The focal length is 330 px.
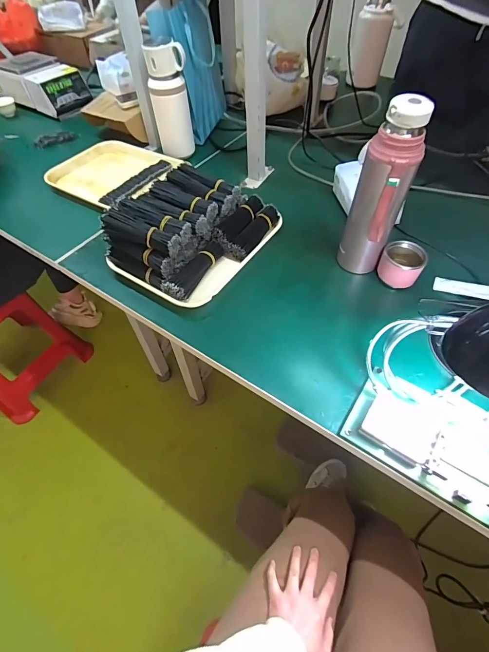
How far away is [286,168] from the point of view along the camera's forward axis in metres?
0.792

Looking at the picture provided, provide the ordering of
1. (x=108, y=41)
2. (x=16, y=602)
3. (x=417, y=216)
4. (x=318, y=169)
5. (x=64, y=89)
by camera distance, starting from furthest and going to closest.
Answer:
(x=108, y=41) → (x=64, y=89) → (x=16, y=602) → (x=318, y=169) → (x=417, y=216)

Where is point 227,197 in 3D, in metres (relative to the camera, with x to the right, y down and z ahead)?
(-0.030, -0.229, 0.589)

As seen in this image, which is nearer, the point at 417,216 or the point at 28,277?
the point at 417,216

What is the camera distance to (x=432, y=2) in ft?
3.365

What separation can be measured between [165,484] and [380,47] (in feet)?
4.990

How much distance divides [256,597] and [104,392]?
0.940 metres

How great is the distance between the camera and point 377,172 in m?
0.462

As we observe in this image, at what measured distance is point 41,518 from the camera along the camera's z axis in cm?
97.8

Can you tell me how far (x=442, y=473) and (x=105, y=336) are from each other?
128.7 centimetres

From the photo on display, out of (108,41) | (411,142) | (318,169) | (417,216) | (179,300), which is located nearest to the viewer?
(411,142)

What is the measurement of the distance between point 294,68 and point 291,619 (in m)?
1.191

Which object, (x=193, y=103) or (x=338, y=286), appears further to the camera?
(x=193, y=103)

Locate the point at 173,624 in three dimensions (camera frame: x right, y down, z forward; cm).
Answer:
(-17.9, 75.2, 83.7)

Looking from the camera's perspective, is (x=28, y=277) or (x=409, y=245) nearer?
(x=409, y=245)

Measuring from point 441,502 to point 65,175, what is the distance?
3.095 ft

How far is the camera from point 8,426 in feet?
3.851

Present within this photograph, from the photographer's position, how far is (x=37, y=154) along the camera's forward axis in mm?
920

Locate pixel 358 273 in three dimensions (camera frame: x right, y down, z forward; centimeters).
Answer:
(20.6, -9.6, 60.0)

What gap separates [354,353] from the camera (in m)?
0.514

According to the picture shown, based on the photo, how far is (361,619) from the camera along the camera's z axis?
0.522 metres

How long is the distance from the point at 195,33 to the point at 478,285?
777mm

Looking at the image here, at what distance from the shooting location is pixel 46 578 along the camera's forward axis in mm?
895
